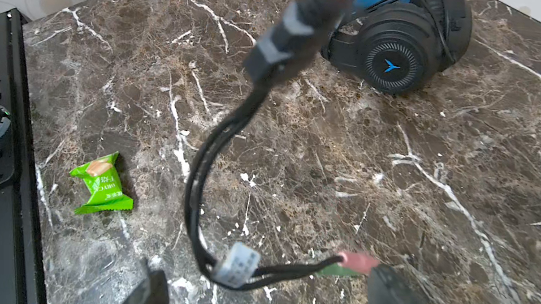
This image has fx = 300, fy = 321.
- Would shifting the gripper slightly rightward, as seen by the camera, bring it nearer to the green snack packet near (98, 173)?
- no
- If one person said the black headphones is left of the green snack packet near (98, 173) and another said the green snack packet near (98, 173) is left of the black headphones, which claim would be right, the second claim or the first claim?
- the second claim
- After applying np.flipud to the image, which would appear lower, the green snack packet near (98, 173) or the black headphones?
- the black headphones
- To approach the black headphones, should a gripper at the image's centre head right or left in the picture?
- right
